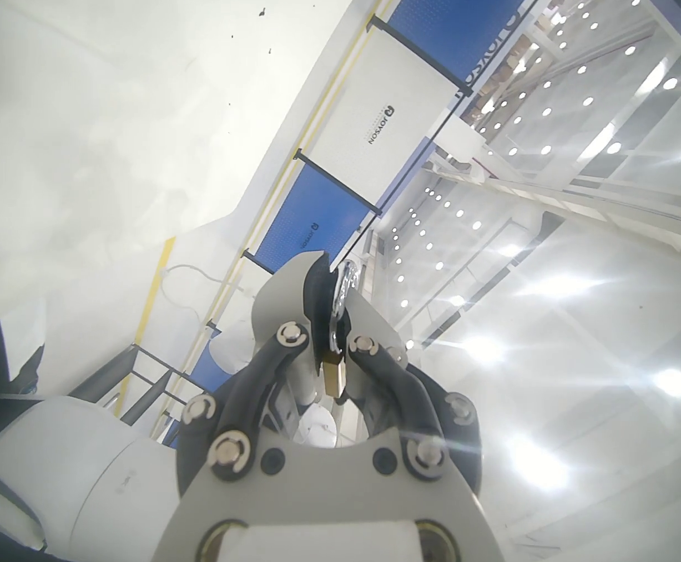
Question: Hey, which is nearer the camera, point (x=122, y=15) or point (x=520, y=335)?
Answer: Point (x=122, y=15).

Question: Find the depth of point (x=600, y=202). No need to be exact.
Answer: About 4.7m.

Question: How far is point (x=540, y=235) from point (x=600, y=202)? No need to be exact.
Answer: About 1.4m.

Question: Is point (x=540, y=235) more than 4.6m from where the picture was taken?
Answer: Yep.

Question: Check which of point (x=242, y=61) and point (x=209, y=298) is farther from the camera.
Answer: Point (x=209, y=298).

